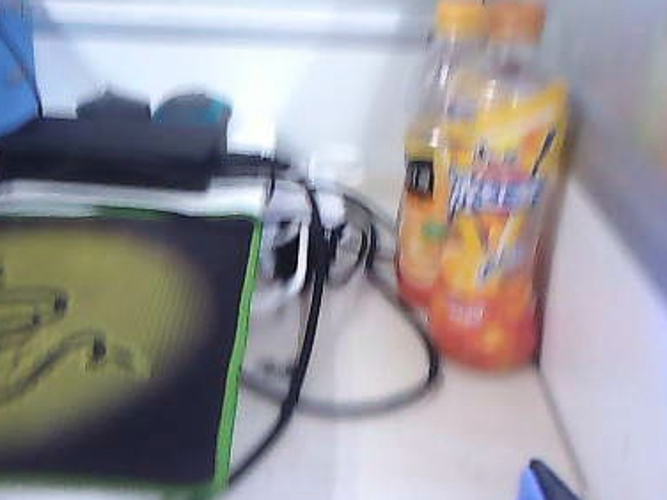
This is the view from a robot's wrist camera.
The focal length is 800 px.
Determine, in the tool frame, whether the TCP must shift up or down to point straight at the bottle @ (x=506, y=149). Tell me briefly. It's down.
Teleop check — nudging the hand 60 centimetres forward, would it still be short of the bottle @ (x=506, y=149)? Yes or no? No.
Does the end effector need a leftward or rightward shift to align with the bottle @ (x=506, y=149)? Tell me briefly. Hmm, right.
